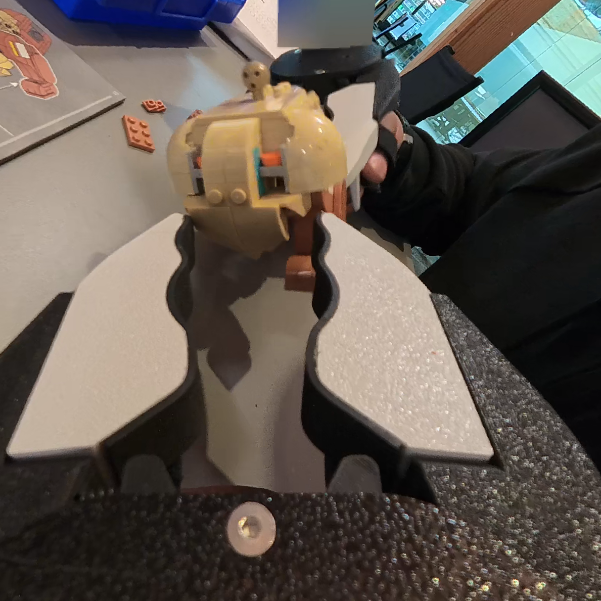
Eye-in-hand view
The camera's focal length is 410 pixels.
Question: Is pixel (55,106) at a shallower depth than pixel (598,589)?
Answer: No

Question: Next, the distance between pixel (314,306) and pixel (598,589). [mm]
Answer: 72 mm

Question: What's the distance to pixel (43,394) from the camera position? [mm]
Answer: 67 mm

